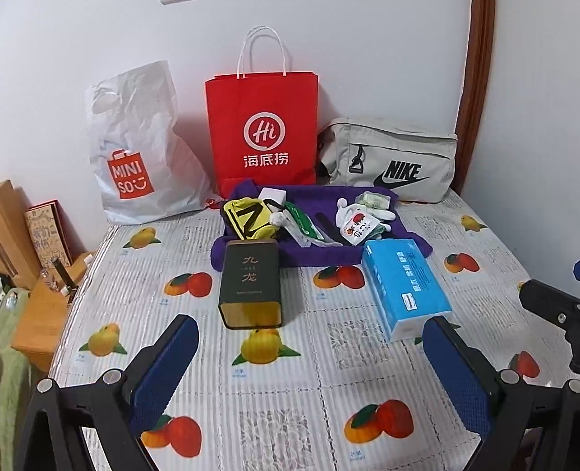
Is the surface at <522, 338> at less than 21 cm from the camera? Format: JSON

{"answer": false}

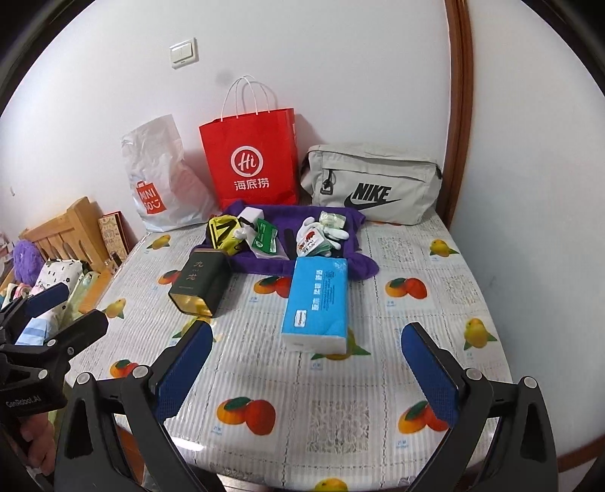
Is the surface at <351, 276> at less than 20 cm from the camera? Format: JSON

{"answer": false}

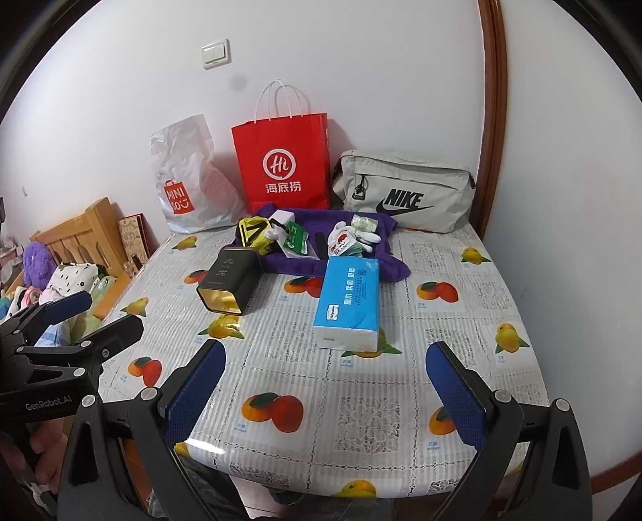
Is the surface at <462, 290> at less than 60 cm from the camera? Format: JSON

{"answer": true}

